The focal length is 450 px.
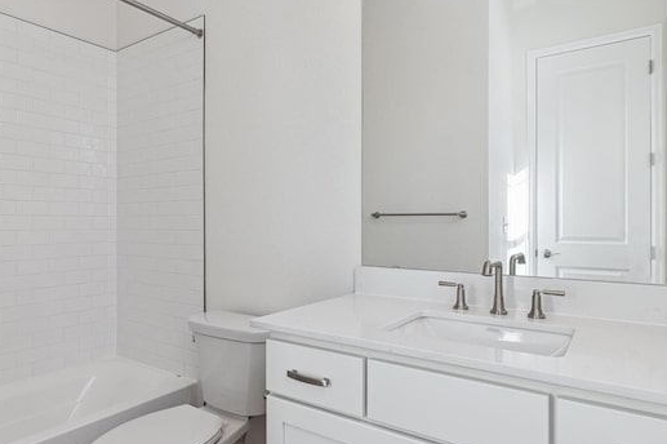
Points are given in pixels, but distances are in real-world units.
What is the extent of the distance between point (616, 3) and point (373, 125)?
2.70 feet

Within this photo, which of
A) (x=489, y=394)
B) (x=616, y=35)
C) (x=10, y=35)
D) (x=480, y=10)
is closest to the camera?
(x=489, y=394)

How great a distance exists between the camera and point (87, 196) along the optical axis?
2.46 metres

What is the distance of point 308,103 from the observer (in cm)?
185

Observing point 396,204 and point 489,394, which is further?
point 396,204

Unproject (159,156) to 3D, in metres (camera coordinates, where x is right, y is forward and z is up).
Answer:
(-0.93, 2.37, 0.35)

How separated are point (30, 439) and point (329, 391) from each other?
3.94ft

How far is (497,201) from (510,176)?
3.6 inches

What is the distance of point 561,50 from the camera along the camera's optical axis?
1.38 m

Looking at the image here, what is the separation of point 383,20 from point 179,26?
998 mm

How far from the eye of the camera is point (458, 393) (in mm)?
921

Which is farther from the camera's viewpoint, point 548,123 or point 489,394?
point 548,123

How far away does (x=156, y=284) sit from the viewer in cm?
237

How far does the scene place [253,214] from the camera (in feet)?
6.60

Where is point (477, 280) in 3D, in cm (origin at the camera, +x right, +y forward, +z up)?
(48, 149, -20)

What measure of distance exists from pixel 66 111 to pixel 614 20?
8.11 feet

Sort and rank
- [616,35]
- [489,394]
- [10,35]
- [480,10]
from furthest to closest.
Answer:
1. [10,35]
2. [480,10]
3. [616,35]
4. [489,394]

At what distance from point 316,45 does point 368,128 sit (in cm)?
41

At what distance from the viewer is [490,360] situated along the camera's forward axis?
895 millimetres

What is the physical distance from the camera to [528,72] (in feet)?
4.67

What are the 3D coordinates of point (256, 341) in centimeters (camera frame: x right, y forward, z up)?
(-29, 167, -45)

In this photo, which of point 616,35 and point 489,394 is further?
point 616,35

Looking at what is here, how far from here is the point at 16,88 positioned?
2180 mm
